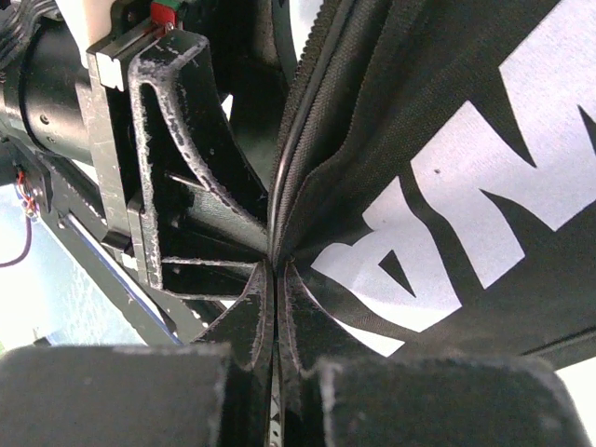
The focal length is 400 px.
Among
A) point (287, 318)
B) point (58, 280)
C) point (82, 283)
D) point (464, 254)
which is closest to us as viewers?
point (287, 318)

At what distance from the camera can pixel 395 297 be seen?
0.726 ft

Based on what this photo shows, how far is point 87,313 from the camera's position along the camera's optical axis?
0.578 meters

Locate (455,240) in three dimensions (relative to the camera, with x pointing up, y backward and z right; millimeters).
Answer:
(-8, -189, 73)

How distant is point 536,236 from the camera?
0.553 ft

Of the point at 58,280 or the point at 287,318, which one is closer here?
the point at 287,318

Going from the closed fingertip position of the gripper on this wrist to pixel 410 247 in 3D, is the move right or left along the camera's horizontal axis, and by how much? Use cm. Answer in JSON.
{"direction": "right", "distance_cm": 6.4}

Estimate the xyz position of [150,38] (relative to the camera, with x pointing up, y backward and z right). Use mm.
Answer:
(52, -110, -41)

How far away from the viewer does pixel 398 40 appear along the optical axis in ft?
0.501

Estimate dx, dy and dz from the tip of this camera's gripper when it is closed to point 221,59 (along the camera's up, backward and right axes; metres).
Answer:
(0.079, -0.001, -0.021)

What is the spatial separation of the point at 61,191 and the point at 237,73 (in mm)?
430

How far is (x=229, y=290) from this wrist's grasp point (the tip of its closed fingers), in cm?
2.6

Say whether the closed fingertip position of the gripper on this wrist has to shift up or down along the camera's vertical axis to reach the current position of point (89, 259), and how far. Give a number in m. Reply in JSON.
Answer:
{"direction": "down", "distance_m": 0.029}

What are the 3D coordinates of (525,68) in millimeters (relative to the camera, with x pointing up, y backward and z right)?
(56, -149, 83)

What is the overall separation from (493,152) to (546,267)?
0.053 metres

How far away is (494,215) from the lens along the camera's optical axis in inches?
6.92

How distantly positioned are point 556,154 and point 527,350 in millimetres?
92

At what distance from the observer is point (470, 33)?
0.498 feet

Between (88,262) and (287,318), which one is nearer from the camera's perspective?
(287,318)

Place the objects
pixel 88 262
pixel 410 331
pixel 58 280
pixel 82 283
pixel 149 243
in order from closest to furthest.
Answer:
pixel 149 243 → pixel 410 331 → pixel 88 262 → pixel 82 283 → pixel 58 280

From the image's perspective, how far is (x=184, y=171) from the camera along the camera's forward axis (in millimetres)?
128

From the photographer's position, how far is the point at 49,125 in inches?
5.35

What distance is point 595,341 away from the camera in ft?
0.551

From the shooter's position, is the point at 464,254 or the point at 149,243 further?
the point at 464,254

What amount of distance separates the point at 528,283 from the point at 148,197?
16.0 cm

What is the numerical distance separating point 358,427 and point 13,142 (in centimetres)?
64.9

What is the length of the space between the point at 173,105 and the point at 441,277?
0.154 metres
